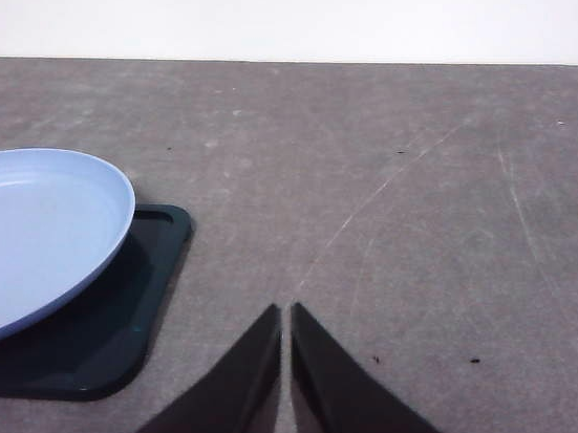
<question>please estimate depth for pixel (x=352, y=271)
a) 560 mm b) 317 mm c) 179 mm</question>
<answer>b</answer>
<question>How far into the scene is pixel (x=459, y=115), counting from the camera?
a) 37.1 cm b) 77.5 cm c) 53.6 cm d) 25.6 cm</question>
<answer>c</answer>
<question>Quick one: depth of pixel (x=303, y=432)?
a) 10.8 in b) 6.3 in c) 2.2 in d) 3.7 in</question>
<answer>d</answer>
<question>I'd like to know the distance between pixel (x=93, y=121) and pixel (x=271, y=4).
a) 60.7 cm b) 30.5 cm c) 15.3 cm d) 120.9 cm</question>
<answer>b</answer>
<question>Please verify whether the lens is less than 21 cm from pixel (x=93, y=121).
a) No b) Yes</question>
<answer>a</answer>
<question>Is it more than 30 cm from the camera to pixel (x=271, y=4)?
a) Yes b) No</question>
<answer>a</answer>
